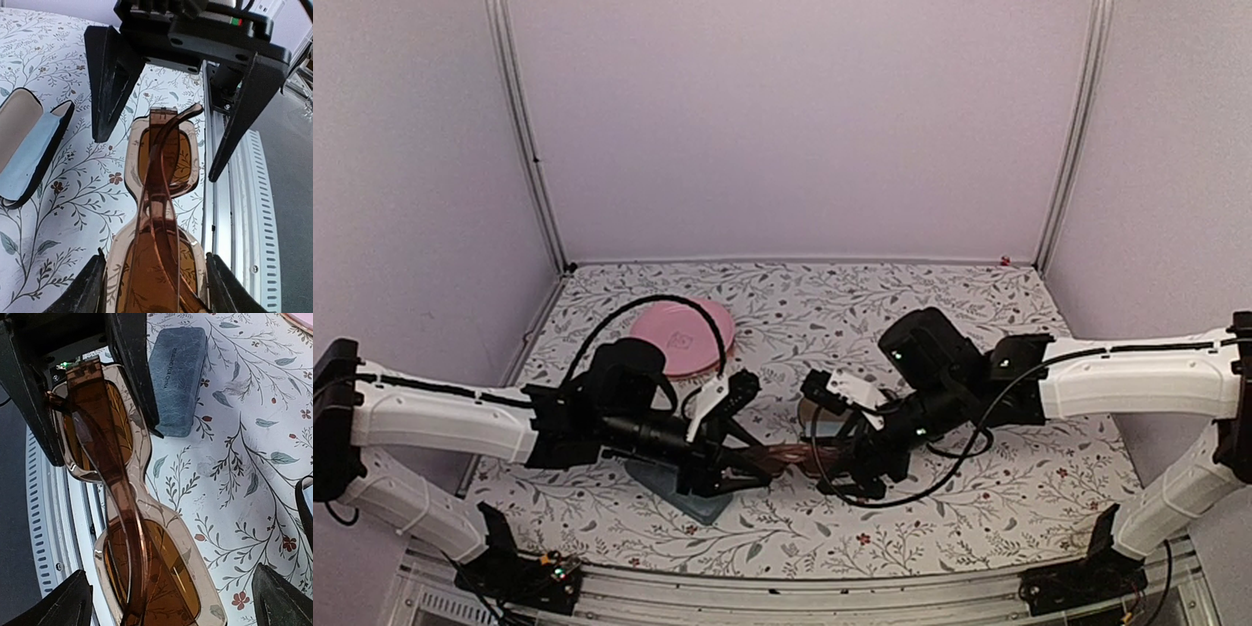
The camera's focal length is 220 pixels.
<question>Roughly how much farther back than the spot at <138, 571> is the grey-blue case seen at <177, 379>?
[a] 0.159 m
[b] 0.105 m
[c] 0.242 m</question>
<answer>a</answer>
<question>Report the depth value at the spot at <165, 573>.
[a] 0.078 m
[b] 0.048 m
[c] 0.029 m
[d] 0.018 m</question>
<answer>a</answer>
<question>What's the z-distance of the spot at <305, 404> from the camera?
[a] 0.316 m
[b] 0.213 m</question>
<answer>b</answer>
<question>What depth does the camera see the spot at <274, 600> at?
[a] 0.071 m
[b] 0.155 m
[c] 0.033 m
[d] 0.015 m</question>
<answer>a</answer>
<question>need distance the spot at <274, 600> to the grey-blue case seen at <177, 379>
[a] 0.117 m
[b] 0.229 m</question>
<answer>b</answer>
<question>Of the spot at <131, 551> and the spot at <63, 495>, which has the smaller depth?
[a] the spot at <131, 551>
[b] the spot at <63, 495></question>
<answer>a</answer>
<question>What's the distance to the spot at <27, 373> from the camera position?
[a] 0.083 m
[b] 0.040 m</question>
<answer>a</answer>
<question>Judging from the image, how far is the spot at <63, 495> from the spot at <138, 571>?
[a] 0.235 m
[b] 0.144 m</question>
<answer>a</answer>
